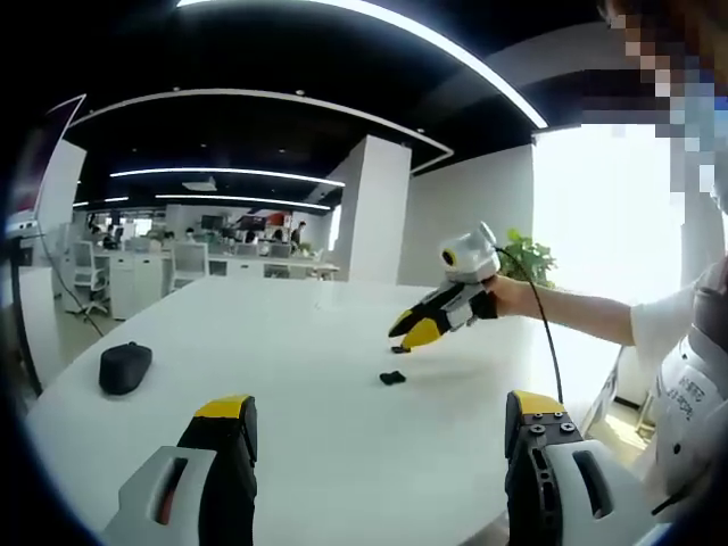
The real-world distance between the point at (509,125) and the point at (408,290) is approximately 2.7 m.
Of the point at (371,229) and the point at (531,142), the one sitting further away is the point at (371,229).
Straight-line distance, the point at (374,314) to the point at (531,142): 3.0 m.
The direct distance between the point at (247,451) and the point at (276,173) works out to 5.6 m.
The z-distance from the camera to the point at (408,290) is 1.2 m.
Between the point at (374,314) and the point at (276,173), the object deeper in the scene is the point at (276,173).
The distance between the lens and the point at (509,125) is 2.2 m.
